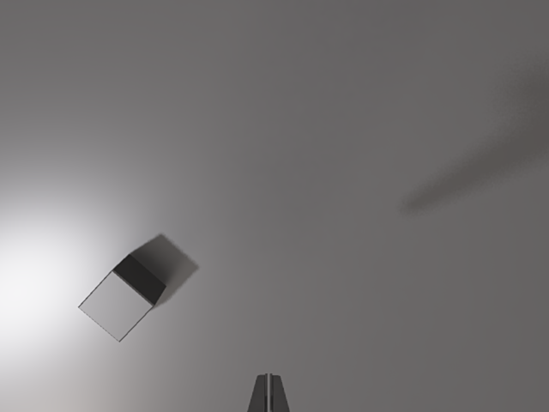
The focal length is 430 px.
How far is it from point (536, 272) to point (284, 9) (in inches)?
8.70

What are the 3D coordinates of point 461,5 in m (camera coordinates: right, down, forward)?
(0.104, -0.112, 0.245)

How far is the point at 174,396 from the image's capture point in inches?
11.29

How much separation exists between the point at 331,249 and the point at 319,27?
131mm

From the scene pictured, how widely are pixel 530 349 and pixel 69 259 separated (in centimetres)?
30.1

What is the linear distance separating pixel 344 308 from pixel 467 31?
178 millimetres

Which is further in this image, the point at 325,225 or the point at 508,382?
the point at 508,382

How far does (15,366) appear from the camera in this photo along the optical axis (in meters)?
0.281

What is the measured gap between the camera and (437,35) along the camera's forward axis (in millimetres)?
248

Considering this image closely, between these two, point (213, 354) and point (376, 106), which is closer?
point (376, 106)

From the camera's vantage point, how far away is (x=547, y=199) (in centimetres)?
26.7

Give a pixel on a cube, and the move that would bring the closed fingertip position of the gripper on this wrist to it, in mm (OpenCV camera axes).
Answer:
(123,298), offset (-84, -16, 73)

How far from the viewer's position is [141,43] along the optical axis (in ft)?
0.804

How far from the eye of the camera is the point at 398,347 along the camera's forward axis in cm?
28.3

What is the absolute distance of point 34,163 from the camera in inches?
10.10

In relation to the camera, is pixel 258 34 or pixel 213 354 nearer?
pixel 258 34

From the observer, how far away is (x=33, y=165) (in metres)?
0.257

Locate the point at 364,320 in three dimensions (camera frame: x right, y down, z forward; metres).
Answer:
(0.057, 0.074, 0.279)
